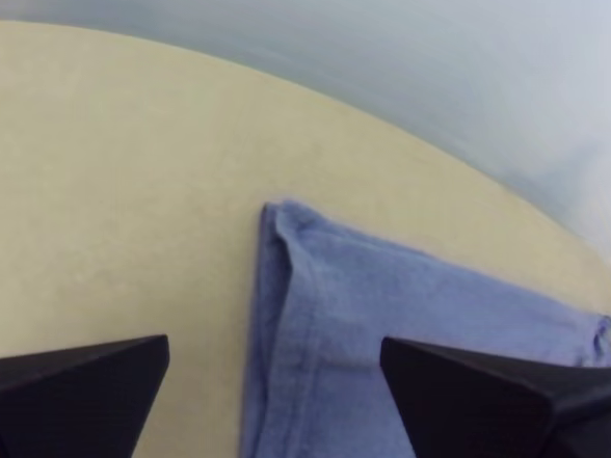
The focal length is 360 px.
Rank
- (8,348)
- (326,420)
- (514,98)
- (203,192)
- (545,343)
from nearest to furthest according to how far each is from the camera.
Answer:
(8,348) → (326,420) → (203,192) → (545,343) → (514,98)

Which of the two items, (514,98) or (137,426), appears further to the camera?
(514,98)

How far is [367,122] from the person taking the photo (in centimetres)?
31.7

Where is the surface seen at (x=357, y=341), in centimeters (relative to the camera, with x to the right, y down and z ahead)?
(3.1, 6.5, 20.0)

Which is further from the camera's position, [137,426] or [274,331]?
[274,331]

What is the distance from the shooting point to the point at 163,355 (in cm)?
9.6

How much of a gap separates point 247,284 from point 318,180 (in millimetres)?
98

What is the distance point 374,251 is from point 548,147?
49.5cm

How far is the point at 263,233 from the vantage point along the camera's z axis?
0.210 meters

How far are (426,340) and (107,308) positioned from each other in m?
0.198

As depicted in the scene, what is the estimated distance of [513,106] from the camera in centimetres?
44.1

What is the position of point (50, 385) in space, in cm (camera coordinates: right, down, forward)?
(-4.3, 2.6, 4.5)

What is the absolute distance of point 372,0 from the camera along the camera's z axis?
12.83 inches

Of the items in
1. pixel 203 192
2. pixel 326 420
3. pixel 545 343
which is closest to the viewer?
pixel 326 420

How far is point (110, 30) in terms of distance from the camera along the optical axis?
33.1cm

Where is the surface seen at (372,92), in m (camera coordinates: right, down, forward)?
(0.090, -0.180, 0.446)

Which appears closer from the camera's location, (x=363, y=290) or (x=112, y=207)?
(x=112, y=207)

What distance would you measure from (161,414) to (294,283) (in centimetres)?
9.8

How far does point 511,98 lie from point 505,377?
0.503 m

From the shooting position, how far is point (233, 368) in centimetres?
17.1

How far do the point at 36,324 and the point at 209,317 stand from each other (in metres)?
0.091

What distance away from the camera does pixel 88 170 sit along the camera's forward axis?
178 mm

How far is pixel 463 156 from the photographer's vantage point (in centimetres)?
54.5
